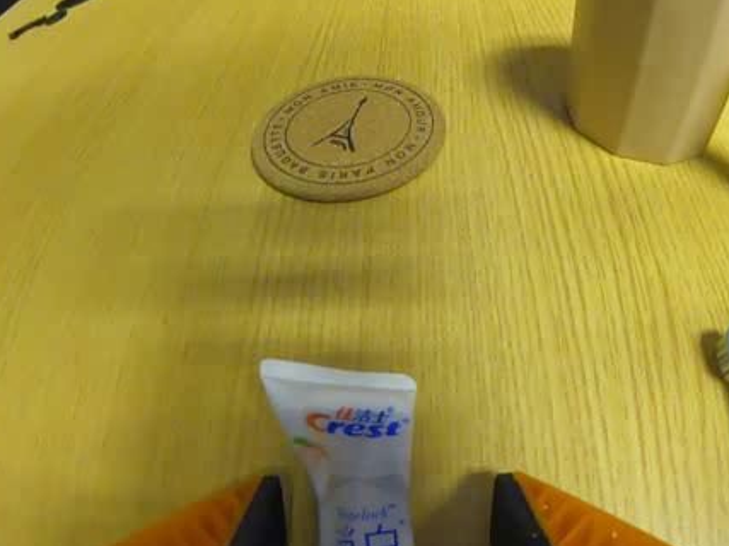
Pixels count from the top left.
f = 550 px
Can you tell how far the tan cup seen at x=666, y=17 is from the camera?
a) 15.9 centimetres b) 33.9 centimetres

a

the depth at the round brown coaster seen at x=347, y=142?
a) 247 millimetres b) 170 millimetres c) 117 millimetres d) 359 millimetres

a

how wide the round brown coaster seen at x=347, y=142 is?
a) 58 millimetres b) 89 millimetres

b

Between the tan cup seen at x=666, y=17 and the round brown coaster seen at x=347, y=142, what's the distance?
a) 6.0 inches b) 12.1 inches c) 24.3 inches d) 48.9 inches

a

